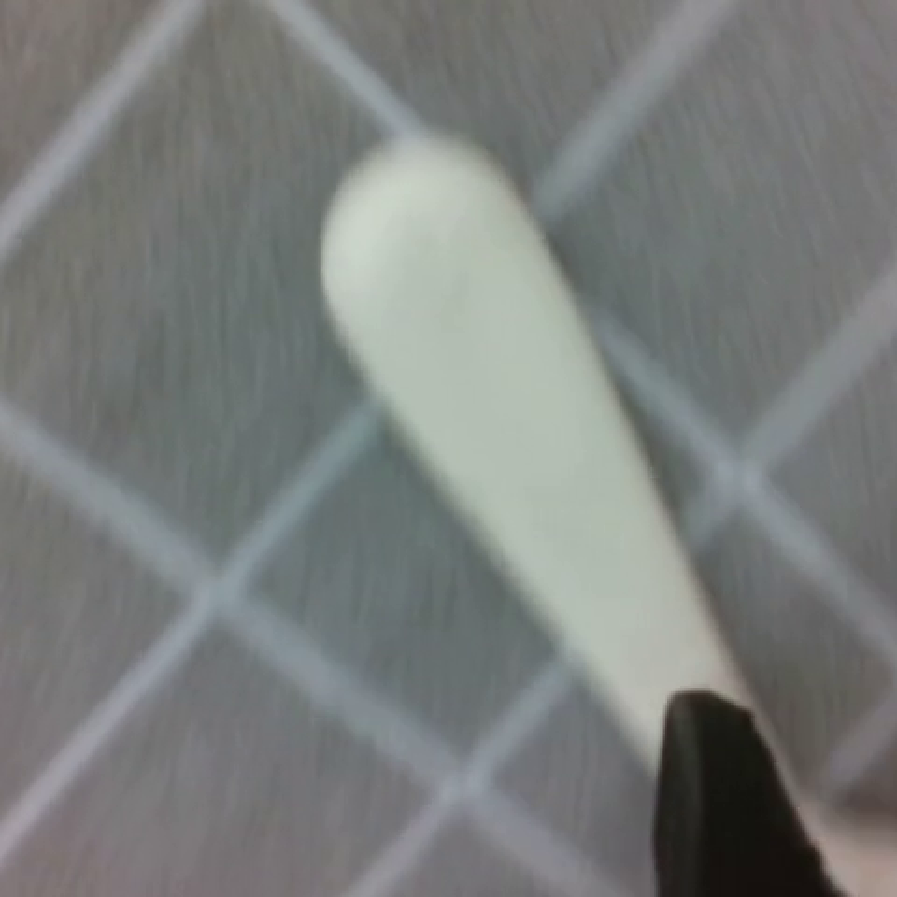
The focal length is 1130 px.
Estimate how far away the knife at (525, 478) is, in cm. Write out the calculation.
Real size ≈ 2.2 cm
Endpoints: (458, 513), (631, 424)
Size in pixels = √((631 - 458)² + (513 - 424)²) = 195 px
Depth = focal length × real size / size in pixels = 1130 × 2.2 / 195 = 12.7 cm
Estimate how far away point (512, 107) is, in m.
0.119
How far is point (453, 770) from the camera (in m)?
0.140
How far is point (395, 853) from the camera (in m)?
0.141
